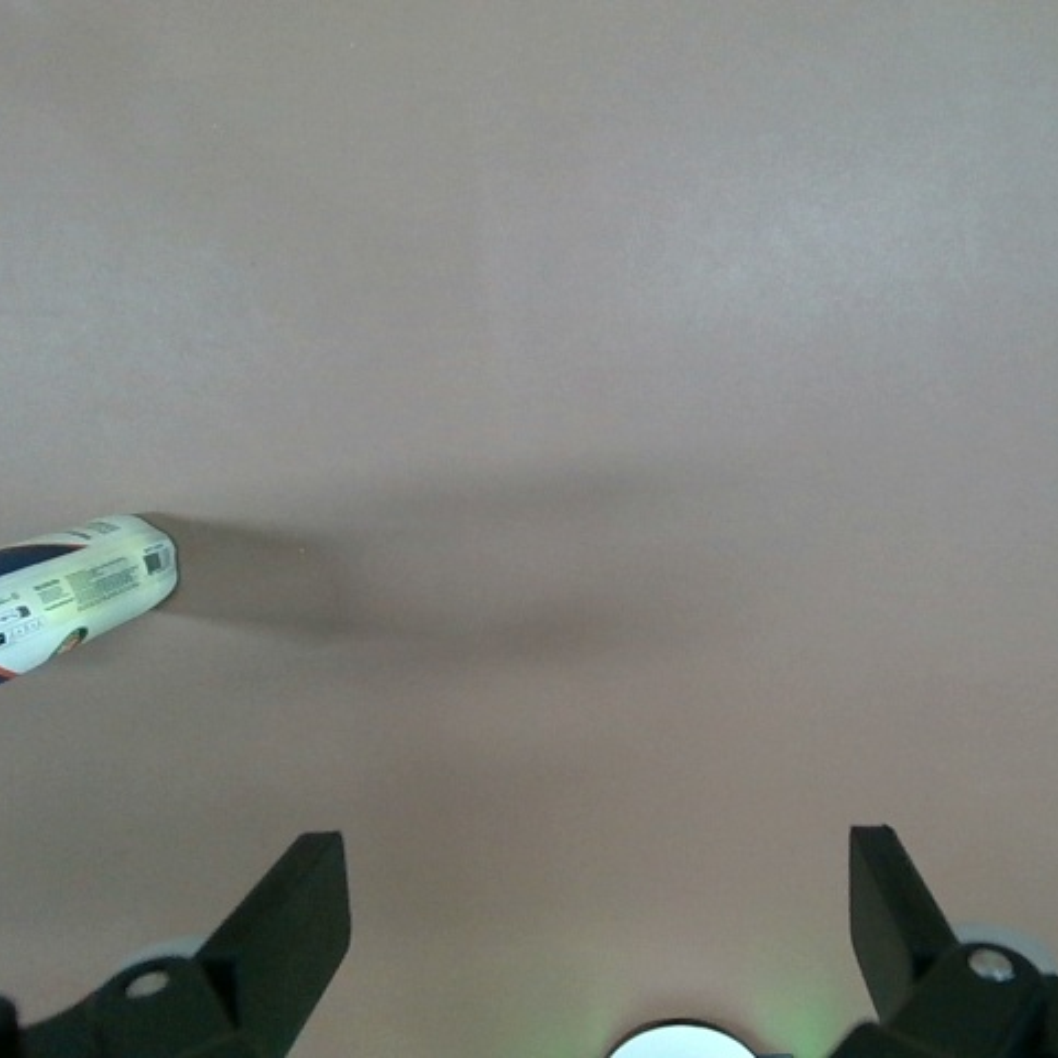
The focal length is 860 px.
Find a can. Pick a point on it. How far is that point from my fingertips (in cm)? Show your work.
Where the fingertips would meet: pixel (599, 843), depth ≈ 16.4 cm
Can: pixel (29, 600), depth ≈ 48.1 cm
Ahead = object depth - fingertip depth = 48.1 - 16.4 = 31.7 cm
Right of the fingertips ≈ -34.6 cm
Down from the fingertips ≈ -2.1 cm
Distance = √(ahead² + right² + down²) = √(31.7² + (-34.6)² + (-2.1)²) = 47.0 cm
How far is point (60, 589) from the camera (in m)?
0.504
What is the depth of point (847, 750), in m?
0.643
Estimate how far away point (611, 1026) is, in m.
0.702
